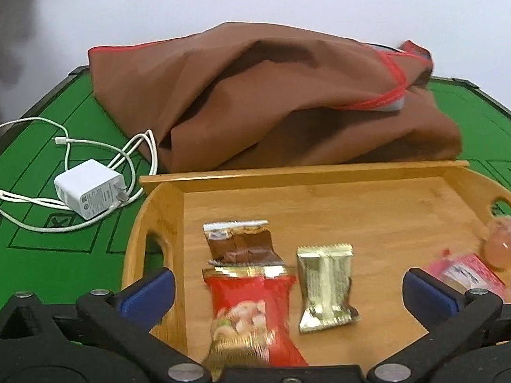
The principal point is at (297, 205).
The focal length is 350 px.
Q1. Output the position of the white charger relative to the camera: x, y, z in cm, axes x right, y down, z forward.
A1. [-19.1, 0.4, 29.1]

